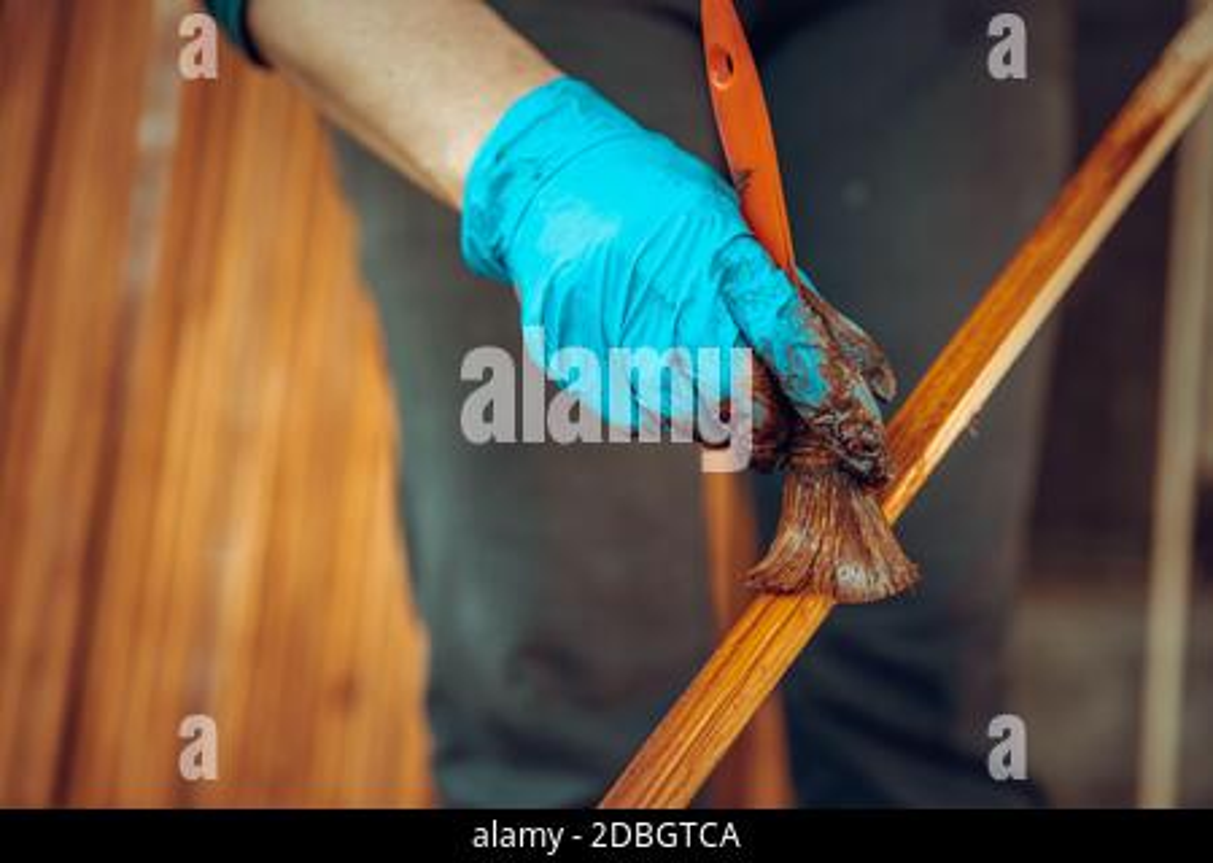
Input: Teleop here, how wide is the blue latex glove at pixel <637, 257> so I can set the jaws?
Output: around 9.9cm
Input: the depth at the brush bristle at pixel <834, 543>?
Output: around 66.6cm
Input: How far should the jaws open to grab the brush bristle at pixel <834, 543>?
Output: around 5.4cm
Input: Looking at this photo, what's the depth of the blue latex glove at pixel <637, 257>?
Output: around 67.9cm
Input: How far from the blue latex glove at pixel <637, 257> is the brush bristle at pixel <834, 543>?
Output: around 12.8cm
